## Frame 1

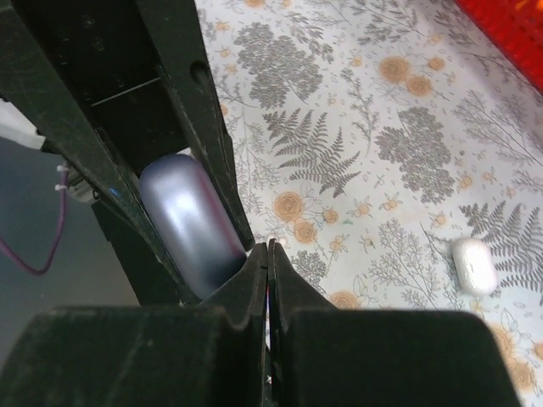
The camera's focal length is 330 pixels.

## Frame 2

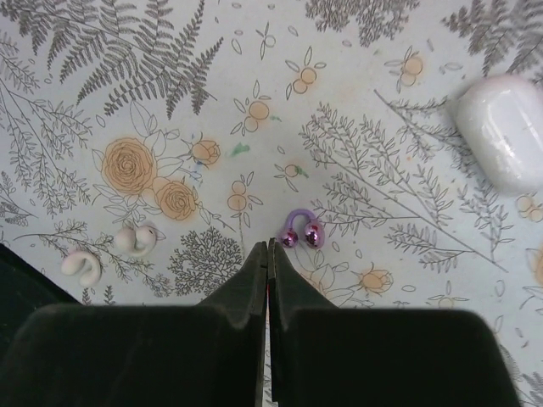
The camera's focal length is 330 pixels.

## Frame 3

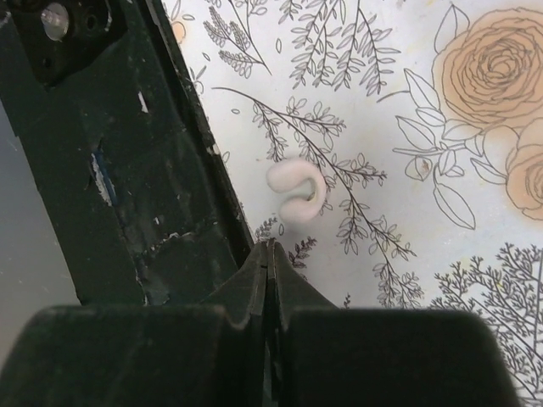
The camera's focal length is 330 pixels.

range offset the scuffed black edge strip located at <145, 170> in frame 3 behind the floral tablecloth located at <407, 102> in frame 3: 5.7 centimetres
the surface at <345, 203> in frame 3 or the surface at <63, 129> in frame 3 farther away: The surface at <63, 129> in frame 3
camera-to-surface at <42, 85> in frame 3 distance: 20.2 centimetres
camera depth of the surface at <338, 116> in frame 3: 13.6 centimetres
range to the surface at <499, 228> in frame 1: 40.2 centimetres
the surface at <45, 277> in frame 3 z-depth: 22.3 centimetres
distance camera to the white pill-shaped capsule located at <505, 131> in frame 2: 17.1 centimetres
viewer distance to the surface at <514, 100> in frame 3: 11.2 centimetres
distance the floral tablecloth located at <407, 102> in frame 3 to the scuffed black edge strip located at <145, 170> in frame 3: 13.5 centimetres
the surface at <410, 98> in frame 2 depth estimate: 19.6 centimetres
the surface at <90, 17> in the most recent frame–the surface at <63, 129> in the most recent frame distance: 6.6 centimetres
